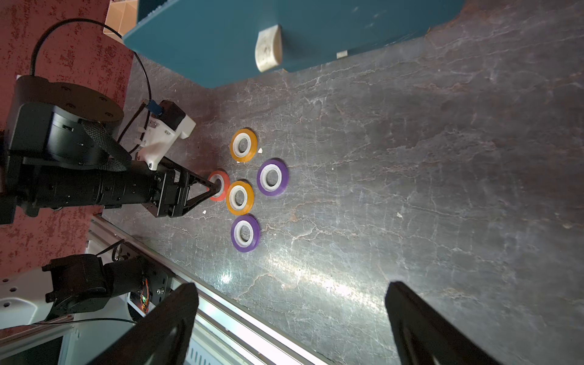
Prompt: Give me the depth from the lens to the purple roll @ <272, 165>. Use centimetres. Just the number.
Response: 31.9

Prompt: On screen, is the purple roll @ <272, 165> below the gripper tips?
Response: no

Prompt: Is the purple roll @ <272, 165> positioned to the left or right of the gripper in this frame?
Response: left

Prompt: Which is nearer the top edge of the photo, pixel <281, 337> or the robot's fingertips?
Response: the robot's fingertips

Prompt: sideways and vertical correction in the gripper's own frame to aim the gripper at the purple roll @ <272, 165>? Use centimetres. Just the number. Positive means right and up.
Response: [-2.6, -3.7]

